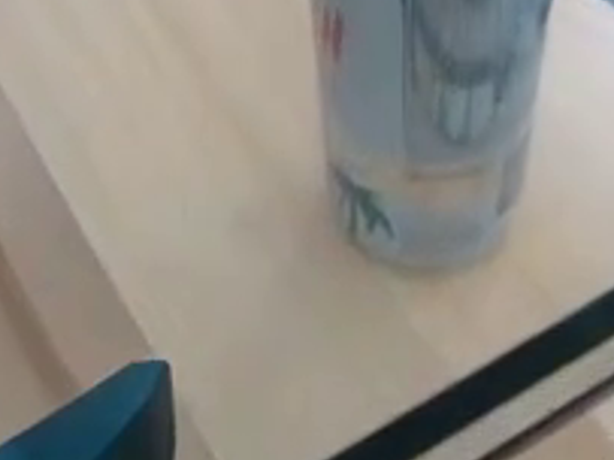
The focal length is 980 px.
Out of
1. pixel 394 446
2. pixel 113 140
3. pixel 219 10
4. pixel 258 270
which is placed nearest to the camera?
pixel 394 446

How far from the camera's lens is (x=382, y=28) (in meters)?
0.211

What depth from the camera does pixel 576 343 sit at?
225mm

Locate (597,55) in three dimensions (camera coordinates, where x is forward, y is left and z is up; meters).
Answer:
(0.327, -0.098, 0.058)

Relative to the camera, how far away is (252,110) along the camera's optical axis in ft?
1.057

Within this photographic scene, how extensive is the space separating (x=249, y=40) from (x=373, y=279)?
0.109 meters

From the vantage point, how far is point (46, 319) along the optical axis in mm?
457

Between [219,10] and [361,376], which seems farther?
[219,10]

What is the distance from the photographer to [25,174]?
0.512 m

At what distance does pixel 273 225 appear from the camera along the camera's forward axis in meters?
0.293

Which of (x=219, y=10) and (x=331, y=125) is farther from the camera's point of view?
(x=219, y=10)

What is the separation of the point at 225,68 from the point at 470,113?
0.415 ft

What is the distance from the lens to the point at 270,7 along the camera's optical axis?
0.352 meters

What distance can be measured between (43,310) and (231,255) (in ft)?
0.658

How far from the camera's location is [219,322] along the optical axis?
275 millimetres

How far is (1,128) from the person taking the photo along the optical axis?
1.750ft

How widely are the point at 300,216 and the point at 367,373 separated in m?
0.057

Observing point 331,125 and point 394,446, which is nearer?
point 394,446

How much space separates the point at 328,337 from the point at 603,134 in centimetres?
11.1

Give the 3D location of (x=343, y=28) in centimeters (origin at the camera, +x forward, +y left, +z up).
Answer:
(21.9, -0.8, 4.4)

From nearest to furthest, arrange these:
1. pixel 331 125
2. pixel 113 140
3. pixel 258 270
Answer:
pixel 331 125
pixel 258 270
pixel 113 140

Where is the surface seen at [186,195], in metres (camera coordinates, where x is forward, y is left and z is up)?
(0.303, 0.036, 0.011)

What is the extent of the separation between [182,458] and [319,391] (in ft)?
0.554
